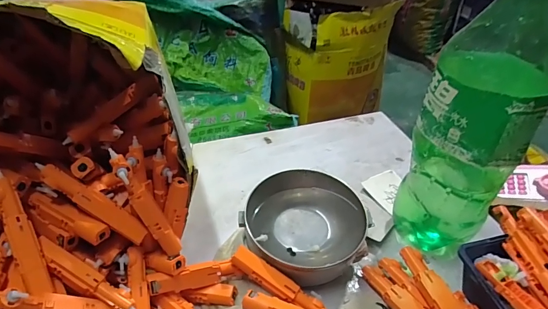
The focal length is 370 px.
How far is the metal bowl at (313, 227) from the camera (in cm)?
46.4
